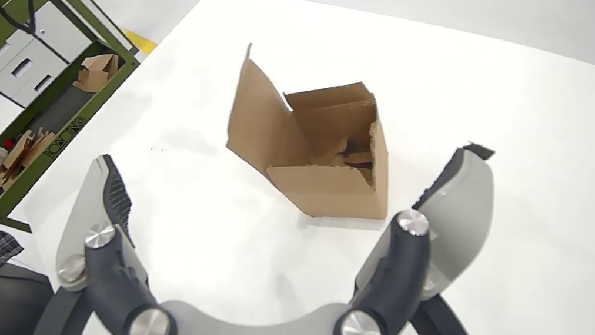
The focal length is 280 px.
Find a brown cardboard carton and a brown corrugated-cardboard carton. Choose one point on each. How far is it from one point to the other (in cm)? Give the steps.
Brown cardboard carton: pixel (100, 70), depth: about 91.4 cm
Brown corrugated-cardboard carton: pixel (321, 150), depth: about 30.4 cm
Gap in the image plane: about 65.4 cm
Depth gap = 91.4 - 30.4 = 61.0 cm
Total distance = sqrt(gap in the image plane^2 + depth gap^2) = sqrt(65.4^2 + 61.0^2) = 89.4 cm
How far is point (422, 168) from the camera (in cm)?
28.2
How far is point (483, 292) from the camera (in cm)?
21.7
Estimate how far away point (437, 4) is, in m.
1.049
